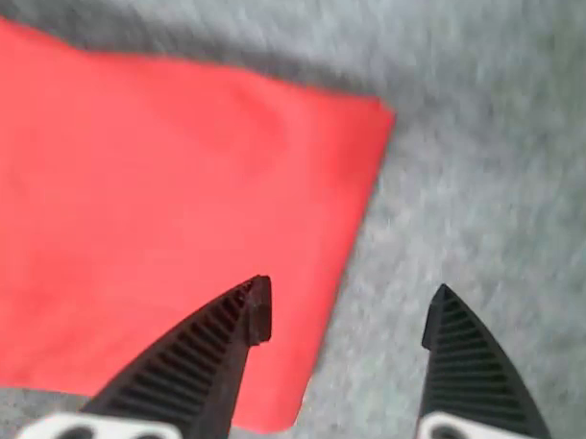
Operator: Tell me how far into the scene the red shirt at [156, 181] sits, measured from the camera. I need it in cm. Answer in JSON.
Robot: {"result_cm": 18.0}
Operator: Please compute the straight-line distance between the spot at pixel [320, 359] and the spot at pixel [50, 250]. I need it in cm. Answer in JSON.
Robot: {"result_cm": 13.2}
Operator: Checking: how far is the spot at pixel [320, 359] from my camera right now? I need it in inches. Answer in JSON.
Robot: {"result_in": 8.2}
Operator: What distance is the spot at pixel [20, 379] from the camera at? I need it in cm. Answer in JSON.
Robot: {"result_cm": 22.0}
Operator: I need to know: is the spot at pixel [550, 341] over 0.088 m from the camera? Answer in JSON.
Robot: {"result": true}
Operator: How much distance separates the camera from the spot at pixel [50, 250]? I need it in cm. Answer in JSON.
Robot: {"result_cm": 19.4}
